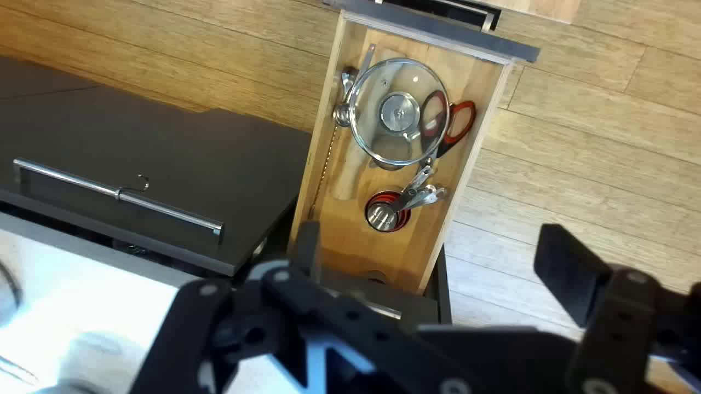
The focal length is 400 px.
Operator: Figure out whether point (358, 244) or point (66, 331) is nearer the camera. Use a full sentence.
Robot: Of the two, point (66, 331) and point (358, 244), the one nearest the camera is point (66, 331).
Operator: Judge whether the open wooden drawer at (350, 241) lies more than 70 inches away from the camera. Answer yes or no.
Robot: No
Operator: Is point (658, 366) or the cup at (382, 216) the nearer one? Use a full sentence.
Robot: Between the cup at (382, 216) and point (658, 366), the nearer to the camera turns out to be the cup at (382, 216).
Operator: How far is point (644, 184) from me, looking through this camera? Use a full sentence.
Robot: The photo places point (644, 184) at a depth of 52.7 inches.
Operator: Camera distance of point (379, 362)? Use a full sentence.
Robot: The scene depth at point (379, 362) is 3.0 inches.
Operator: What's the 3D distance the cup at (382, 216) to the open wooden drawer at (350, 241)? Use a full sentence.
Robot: The cup at (382, 216) and the open wooden drawer at (350, 241) sit about 4.3 inches from each other.
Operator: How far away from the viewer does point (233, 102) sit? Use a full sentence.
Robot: The range from the camera to point (233, 102) is 58.3 inches.
